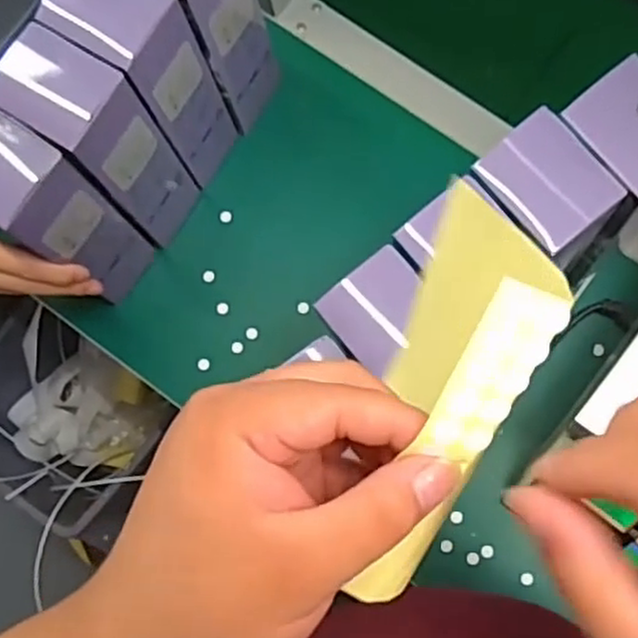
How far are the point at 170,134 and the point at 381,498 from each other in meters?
0.466

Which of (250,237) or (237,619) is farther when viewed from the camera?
(250,237)

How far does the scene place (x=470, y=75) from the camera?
833 millimetres

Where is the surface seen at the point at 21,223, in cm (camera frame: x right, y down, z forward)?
(-20.1, -6.2, 51.8)

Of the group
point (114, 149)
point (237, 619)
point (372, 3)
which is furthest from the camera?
point (372, 3)

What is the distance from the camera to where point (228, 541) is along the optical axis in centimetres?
20.7

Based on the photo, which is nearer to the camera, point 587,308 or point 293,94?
point 587,308

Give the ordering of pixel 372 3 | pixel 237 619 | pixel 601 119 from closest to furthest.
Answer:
pixel 237 619 < pixel 601 119 < pixel 372 3

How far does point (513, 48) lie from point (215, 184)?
1.191 feet

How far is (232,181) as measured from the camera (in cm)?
70.8

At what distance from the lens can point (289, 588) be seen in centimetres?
20.8

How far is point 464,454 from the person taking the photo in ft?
0.737

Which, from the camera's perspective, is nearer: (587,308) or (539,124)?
(539,124)

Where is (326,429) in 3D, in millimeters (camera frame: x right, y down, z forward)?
(2, 35, 223)

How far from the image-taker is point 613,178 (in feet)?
1.568

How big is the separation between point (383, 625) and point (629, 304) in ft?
1.404

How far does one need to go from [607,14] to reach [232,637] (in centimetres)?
75.8

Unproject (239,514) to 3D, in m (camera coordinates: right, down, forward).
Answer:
(-0.024, 0.058, 0.211)

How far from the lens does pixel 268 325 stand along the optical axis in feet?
2.221

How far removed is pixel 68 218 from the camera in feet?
1.821

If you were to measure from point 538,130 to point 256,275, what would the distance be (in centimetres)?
29.3

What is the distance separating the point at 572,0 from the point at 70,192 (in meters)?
0.548

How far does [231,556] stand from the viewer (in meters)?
0.205
